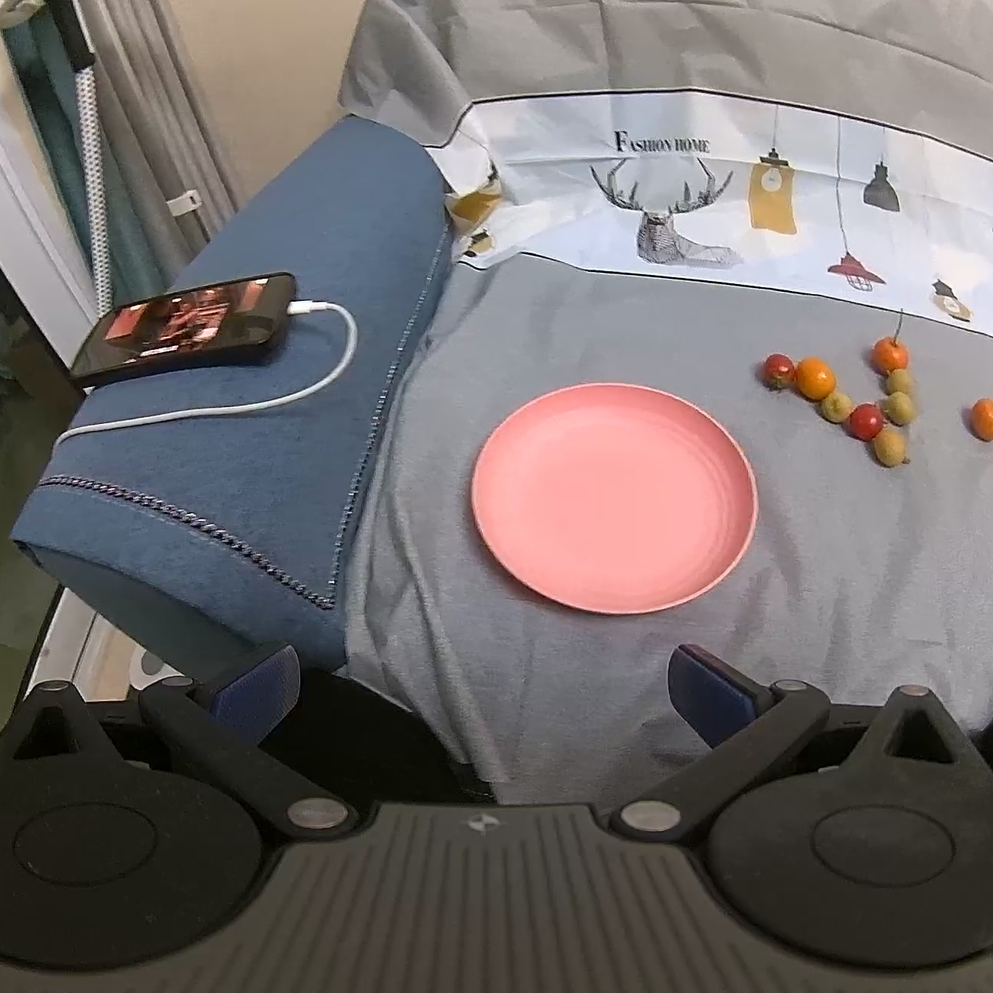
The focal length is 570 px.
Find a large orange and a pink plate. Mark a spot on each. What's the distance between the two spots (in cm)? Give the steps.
Large orange: pixel (814, 377), depth ≈ 42.5 cm
Pink plate: pixel (619, 501), depth ≈ 39.5 cm
Gap across the image ≈ 21.9 cm
Depth gap = 42.5 - 39.5 = 3.0 cm
Total distance = √(gap across the image² + depth gap²) = √(21.9² + 3.0²) = 22.1 cm
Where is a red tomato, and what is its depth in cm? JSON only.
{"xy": [865, 422], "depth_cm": 39.5}
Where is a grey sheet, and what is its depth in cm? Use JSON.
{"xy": [874, 577], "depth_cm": 33.3}
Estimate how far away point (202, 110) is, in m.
0.734
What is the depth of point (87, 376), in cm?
29.6
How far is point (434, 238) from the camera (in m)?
0.557
